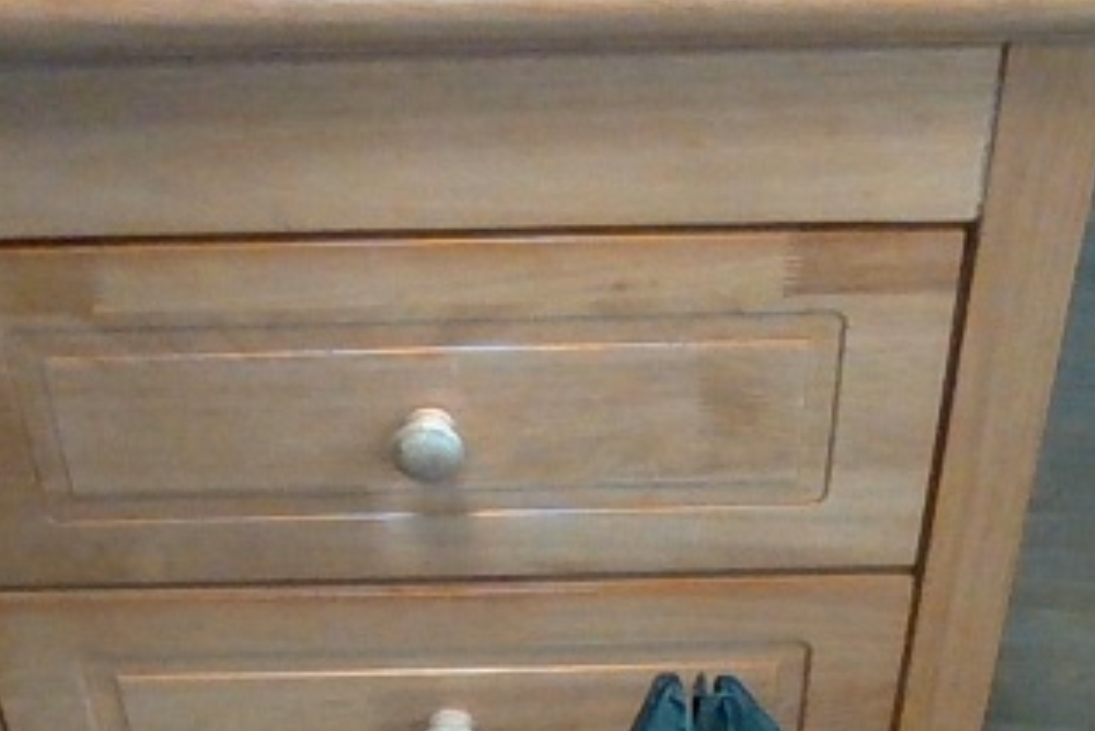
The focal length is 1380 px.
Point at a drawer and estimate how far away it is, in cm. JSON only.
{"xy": [174, 711], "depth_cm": 55.9}
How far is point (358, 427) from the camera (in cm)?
48.8
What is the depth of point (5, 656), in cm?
54.2
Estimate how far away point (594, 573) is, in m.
0.525
